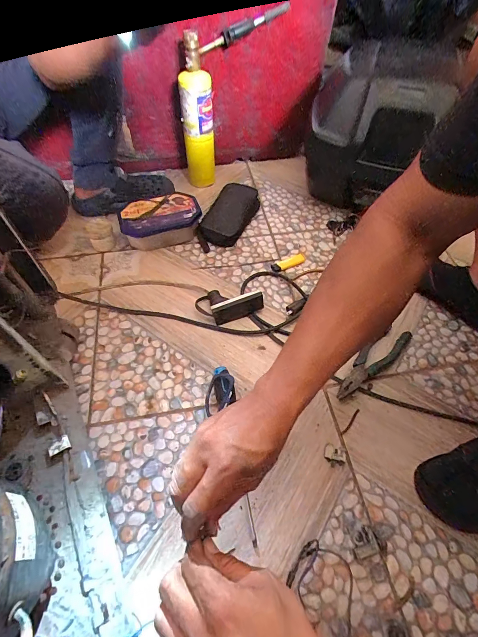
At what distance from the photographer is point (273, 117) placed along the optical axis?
2.835 ft

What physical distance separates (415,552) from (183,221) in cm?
72.3

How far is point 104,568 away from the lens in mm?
338

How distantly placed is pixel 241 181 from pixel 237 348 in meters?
0.537

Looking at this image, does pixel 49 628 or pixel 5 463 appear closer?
pixel 49 628

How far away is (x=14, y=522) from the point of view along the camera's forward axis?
0.273m

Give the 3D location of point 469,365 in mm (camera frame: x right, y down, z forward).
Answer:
(433, 89, 599)

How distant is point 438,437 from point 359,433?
134mm

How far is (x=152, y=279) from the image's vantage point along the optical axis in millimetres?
697

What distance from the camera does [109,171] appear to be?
769mm

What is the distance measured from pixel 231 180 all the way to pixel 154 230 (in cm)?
30.4

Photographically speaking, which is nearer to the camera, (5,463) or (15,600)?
(15,600)

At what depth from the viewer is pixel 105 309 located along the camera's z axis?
25.36 inches

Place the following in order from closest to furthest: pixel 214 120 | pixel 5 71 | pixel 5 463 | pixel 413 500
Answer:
pixel 5 463 < pixel 413 500 < pixel 5 71 < pixel 214 120

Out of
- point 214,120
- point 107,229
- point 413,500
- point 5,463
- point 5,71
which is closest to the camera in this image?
point 5,463

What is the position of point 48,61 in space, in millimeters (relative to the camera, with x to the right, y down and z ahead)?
(-406, -549, 682)

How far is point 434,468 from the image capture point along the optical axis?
0.498 m

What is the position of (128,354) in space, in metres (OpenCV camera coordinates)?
(-0.205, 0.067, 0.592)

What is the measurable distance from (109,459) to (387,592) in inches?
16.58

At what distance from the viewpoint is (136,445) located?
0.503 m

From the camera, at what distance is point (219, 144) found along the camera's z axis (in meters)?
0.852

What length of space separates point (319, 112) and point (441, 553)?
869 mm

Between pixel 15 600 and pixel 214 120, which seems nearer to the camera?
pixel 15 600
